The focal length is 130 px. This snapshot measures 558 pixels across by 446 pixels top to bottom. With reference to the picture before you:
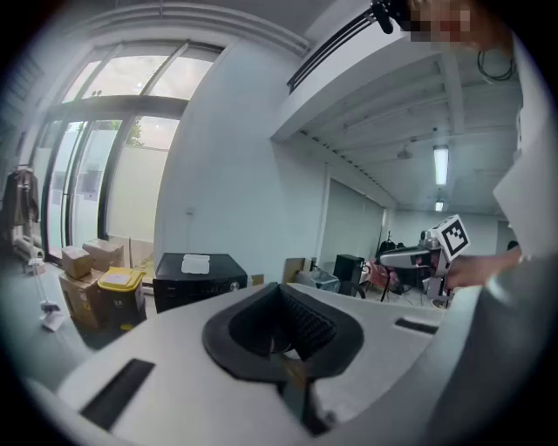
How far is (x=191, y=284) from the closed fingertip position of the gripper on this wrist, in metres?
0.816

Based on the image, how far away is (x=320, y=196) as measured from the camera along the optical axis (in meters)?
2.283

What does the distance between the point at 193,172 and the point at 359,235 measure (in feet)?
12.843

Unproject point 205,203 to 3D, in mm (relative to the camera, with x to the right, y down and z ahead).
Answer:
(-856, -202, 1407)

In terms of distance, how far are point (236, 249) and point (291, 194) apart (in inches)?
44.07

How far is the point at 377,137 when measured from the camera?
1.504 metres

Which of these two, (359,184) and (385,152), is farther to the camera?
(359,184)

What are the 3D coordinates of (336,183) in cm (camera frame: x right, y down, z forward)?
(125.4, -82.8, 272.4)

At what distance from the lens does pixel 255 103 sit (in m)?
1.601

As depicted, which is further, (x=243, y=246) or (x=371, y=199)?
(x=371, y=199)

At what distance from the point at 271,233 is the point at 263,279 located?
665 millimetres

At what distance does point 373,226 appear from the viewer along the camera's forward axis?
3.806 m

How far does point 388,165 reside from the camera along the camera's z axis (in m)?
2.106

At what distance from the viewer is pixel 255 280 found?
1.714m

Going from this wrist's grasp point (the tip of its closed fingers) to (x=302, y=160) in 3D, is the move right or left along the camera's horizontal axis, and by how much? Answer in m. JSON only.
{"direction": "right", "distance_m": 0.369}

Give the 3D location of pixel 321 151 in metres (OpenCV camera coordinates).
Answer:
(0.759, -1.263, 2.166)

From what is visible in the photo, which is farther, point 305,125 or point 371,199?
point 371,199

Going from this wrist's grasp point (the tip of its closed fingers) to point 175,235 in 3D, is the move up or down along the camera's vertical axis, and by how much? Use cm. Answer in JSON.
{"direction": "down", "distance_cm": 11.4}

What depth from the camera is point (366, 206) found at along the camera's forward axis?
11.475 ft

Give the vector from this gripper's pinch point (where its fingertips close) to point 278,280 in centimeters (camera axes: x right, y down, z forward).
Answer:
(-1.9, 87.7, 181.7)

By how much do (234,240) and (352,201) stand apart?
9.652ft

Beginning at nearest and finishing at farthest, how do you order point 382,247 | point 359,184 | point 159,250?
point 159,250, point 359,184, point 382,247

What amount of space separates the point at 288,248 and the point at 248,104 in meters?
2.286

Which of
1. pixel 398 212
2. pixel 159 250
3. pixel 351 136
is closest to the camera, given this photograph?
pixel 159 250

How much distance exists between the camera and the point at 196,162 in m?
1.324

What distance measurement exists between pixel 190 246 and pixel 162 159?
120.4cm

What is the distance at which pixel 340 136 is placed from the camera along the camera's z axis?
1792 millimetres
